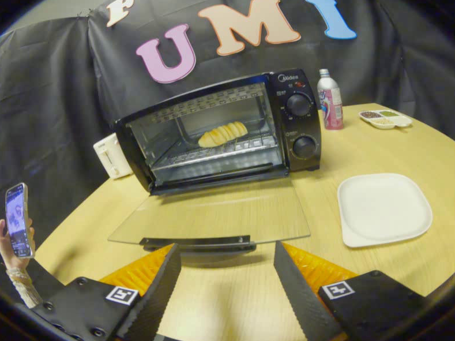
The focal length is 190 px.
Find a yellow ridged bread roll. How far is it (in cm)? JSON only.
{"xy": [224, 134], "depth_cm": 36.6}
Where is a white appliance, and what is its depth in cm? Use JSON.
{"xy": [113, 156], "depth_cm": 54.7}
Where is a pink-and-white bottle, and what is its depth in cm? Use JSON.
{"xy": [330, 100], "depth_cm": 42.5}
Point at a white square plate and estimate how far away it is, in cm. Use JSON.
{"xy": [383, 208], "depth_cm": 18.8}
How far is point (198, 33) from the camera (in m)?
0.573
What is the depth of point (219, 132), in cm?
36.5
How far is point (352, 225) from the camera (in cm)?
19.2
